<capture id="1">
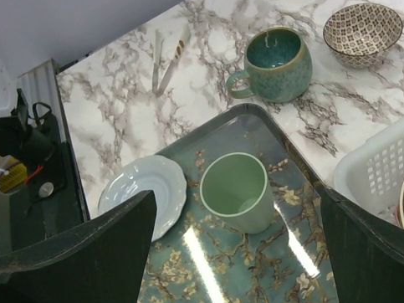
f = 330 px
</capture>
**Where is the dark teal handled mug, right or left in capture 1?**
right

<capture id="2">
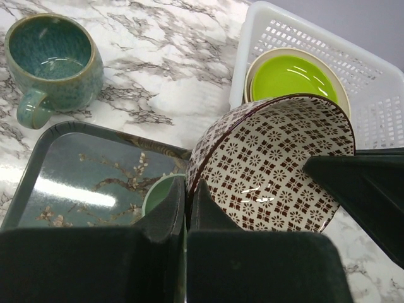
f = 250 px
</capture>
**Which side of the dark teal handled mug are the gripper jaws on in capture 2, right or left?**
right

